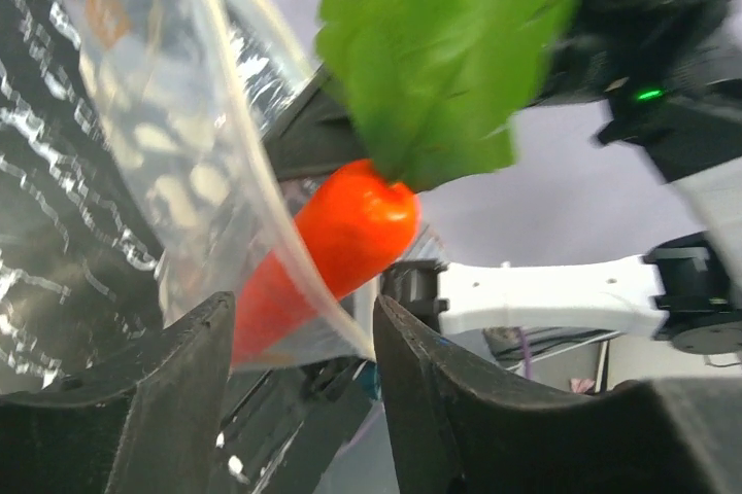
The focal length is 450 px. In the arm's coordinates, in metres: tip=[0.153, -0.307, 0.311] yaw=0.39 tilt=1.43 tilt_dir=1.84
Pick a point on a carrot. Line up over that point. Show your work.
Carrot: pixel (357, 220)
Spot straight below the gripper: (72, 414)
Offset right in the picture ≈ 0.018 m
Offset up in the picture ≈ 0.036 m
Picture right, in the arm's axes = (cos(yaw), sin(yaw)) = (cos(0.39), sin(0.39)) = (0.925, 0.380)
Picture up, in the arm's axes = (-sin(yaw), cos(yaw)) = (-0.380, 0.925)
Move = offset right × picture right + offset up × picture up = 0.018 × (0.925, 0.380) + 0.036 × (-0.380, 0.925) = (0.003, 0.040) m
Target = tip + move = (0.153, -0.307) + (0.003, 0.040) = (0.156, -0.267) m
Length of the move = √(0.003² + 0.040²) = 0.040 m
Lined up already (within 0.02 m)? 0.040 ≥ 0.02, so no
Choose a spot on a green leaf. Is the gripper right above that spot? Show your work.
Green leaf: pixel (439, 62)
Spot straight below the gripper: (72, 414)
Offset right in the picture ≈ -0.004 m
Offset up in the picture ≈ 0.050 m
Picture right, in the arm's axes = (cos(yaw), sin(yaw)) = (cos(0.39), sin(0.39)) = (0.925, 0.380)
Picture up, in the arm's axes = (-sin(yaw), cos(yaw)) = (-0.380, 0.925)
Move = offset right × picture right + offset up × picture up = -0.004 × (0.925, 0.380) + 0.050 × (-0.380, 0.925) = (-0.023, 0.045) m
Target = tip + move = (0.153, -0.307) + (-0.023, 0.045) = (0.130, -0.262) m
Length of the move = √((-0.023)² + 0.045²) = 0.051 m
Lined up (within 0.02 m)? 0.051 ≥ 0.02, so no
